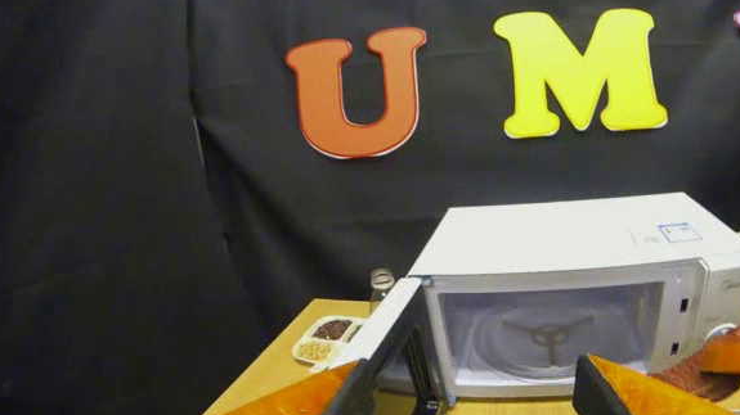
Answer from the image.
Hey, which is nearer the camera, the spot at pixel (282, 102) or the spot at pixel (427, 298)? the spot at pixel (427, 298)
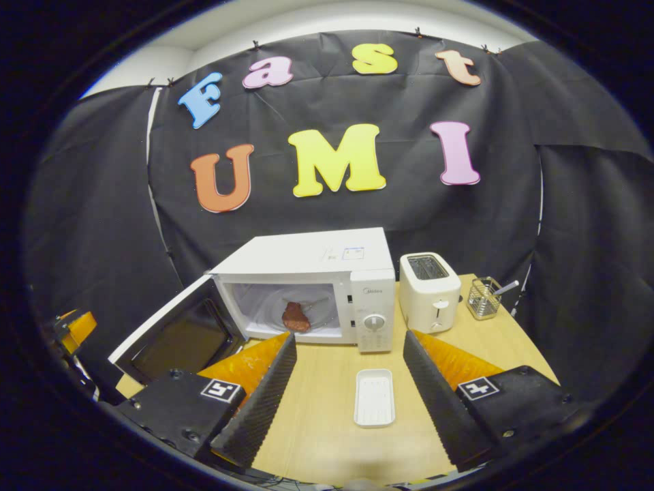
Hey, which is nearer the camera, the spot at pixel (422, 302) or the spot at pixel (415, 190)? the spot at pixel (422, 302)
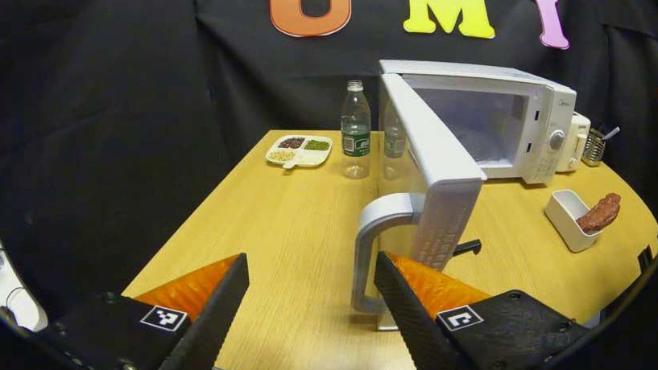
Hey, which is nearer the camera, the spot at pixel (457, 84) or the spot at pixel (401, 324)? the spot at pixel (401, 324)
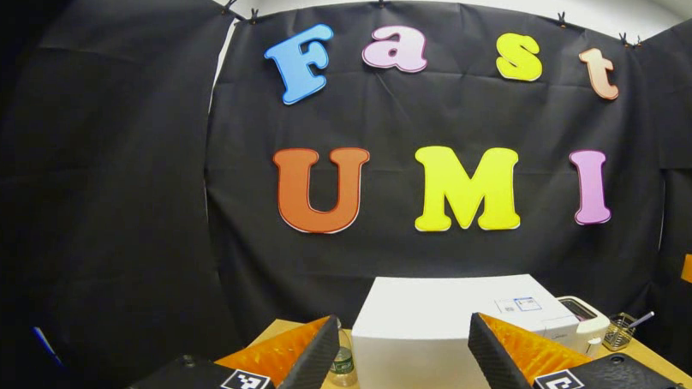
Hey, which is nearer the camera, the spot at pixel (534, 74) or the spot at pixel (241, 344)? the spot at pixel (534, 74)
